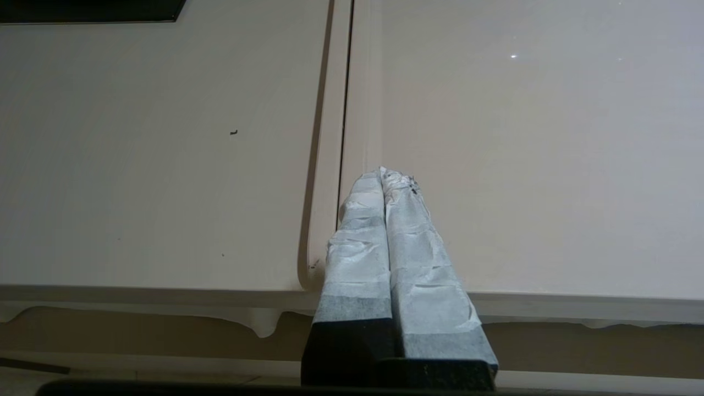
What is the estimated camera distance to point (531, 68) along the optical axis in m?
0.294

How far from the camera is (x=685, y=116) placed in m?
0.261

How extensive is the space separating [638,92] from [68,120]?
464 millimetres

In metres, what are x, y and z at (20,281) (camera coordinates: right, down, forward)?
(-0.209, 0.051, 0.219)

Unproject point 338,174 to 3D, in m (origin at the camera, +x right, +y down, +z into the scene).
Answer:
(-0.011, -0.018, 0.252)

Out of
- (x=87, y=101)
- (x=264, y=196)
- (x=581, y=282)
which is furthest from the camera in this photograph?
(x=87, y=101)

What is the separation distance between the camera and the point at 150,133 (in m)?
0.280

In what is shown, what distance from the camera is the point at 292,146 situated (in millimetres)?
266

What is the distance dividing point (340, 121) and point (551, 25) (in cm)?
22.1

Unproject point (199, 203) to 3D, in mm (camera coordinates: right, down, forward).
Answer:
(-107, 3, 244)

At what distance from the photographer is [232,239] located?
22.9 centimetres

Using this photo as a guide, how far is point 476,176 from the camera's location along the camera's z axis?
24.8 cm

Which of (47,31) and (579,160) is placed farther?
(47,31)

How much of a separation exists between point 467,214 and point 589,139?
0.117m

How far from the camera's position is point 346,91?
0.963ft

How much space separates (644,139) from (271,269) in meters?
0.280

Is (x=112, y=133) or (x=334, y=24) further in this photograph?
(x=334, y=24)

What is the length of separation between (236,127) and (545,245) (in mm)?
235

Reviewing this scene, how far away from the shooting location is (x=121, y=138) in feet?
0.913

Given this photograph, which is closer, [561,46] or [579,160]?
[579,160]

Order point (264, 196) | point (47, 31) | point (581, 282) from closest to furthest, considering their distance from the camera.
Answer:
point (581, 282), point (264, 196), point (47, 31)

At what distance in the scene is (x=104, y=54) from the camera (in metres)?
0.333

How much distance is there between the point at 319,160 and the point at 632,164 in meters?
0.221
